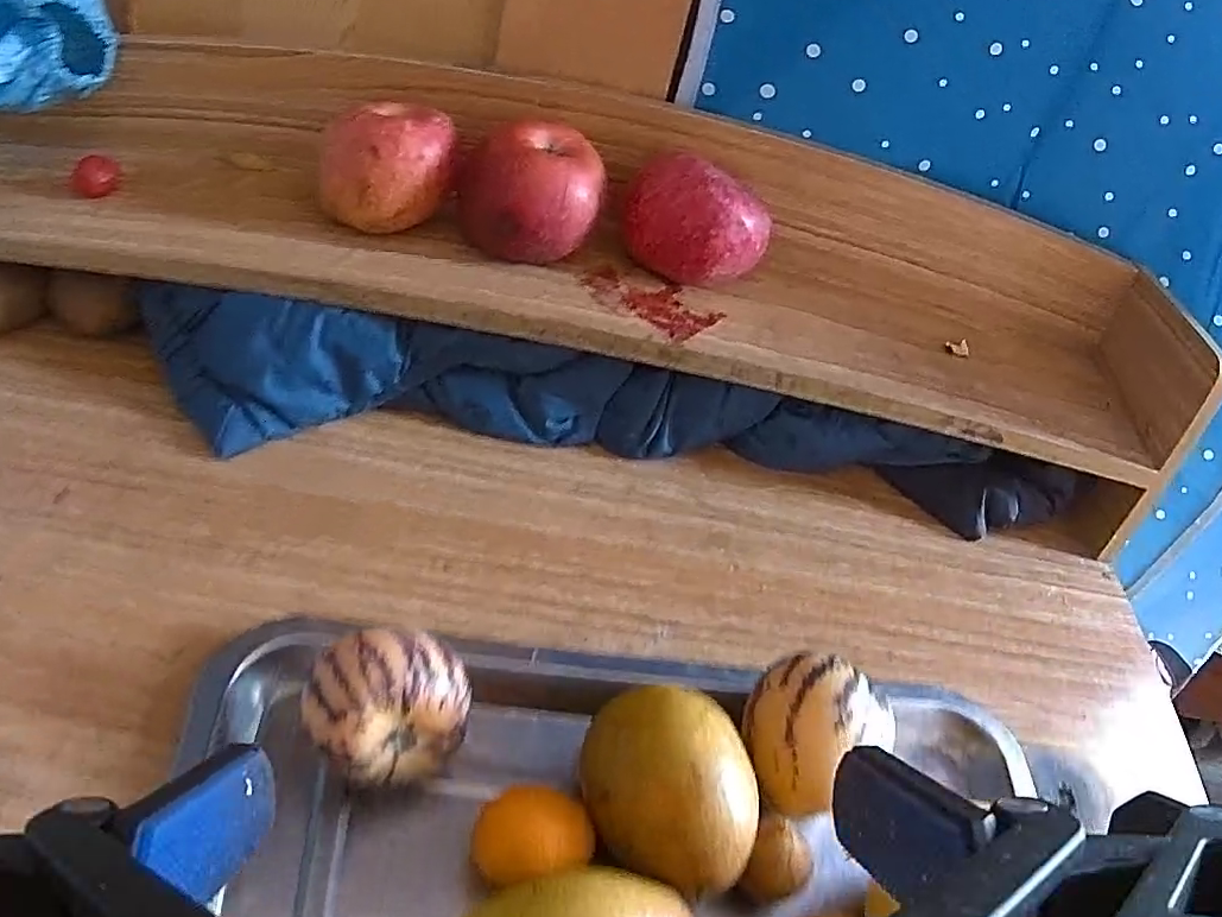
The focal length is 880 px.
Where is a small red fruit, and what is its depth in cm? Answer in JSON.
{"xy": [94, 174], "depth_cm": 37.0}
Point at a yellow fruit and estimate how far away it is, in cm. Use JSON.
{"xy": [668, 785], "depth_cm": 24.2}
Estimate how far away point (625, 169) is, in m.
0.412
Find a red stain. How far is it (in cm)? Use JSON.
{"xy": [662, 308], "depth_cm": 38.8}
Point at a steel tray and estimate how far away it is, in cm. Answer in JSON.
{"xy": [358, 887], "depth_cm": 24.8}
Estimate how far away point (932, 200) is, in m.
0.409
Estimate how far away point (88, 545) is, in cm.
31.6
